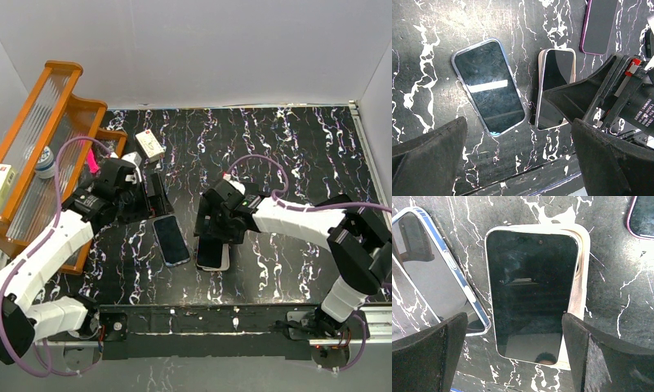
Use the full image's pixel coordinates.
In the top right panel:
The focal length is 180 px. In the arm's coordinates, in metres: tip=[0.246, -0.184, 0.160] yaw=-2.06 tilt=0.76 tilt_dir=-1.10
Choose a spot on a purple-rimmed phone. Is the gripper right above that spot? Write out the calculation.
Purple-rimmed phone: pixel (600, 24)
Spot straight below the gripper: (476, 89)
Gap right in the picture ≈ 0.250 m
Gap up in the picture ≈ 0.103 m
Picture right, in the arm's axes = (cos(yaw), sin(yaw)) = (cos(-2.06), sin(-2.06)) = (-0.470, -0.883)
Picture up, in the arm's axes = (-sin(yaw), cos(yaw)) = (0.883, -0.470)
Move = gap right × picture right + gap up × picture up = 0.250 × (-0.470, -0.883) + 0.103 × (0.883, -0.470) = (-0.027, -0.269) m
New position = tip + move = (0.246, -0.184) + (-0.027, -0.269) = (0.219, -0.453) m
Length of the move = √((-0.027)² + (-0.269)²) = 0.270 m
Lined up (within 0.02 m)? 0.270 ≥ 0.02, so no
